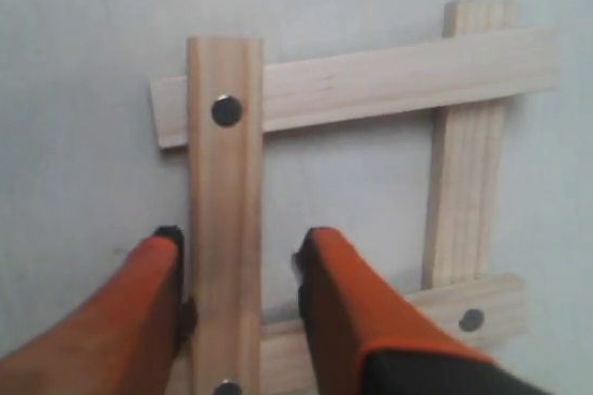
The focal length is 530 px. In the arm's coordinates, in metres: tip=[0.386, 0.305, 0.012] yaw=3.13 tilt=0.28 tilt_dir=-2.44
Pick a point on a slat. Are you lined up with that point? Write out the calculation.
Slat: pixel (224, 64)
Where the gripper would land: (241, 253)
Error right in the image: about -0.006 m
Error up in the image: about 0.046 m
Image right, in the arm's axes = (cos(yaw), sin(yaw)) = (cos(3.13), sin(3.13)) = (-1.000, 0.012)
Image up, in the arm's axes = (-sin(yaw), cos(yaw)) = (-0.012, -1.000)
Move = error right * image right + error up * image up = -0.006 * (-1.000, 0.012) + 0.046 * (-0.012, -1.000) = (0.005, -0.046) m
Goal = tip + move = (0.386, 0.305) + (0.005, -0.046) = (0.391, 0.259) m
Length of the move = sqrt(0.005^2 + (-0.046)^2) = 0.046 m
Lined up (within 0.02 m)? 0.046 >= 0.02, so no
